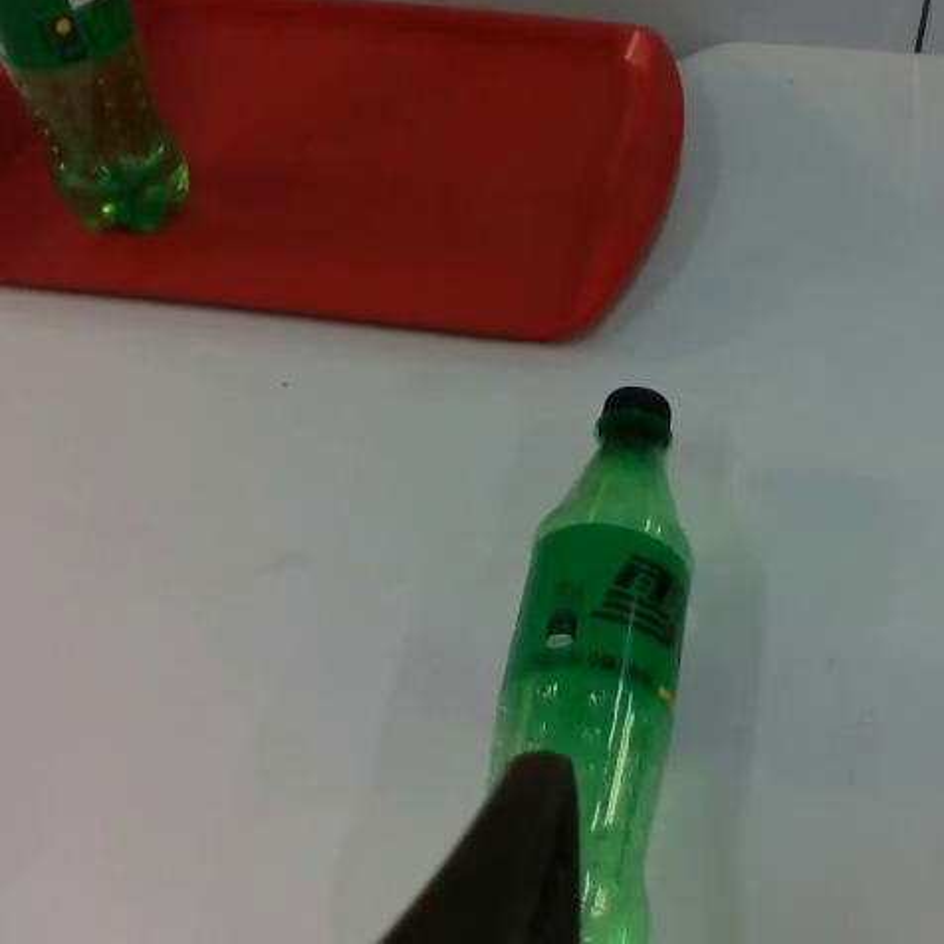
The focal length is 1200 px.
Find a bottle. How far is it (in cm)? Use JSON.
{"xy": [591, 661], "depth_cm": 39.5}
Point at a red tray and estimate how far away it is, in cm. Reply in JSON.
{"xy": [407, 165], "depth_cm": 64.4}
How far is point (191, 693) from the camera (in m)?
0.454
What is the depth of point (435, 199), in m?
0.627
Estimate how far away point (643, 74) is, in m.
0.685
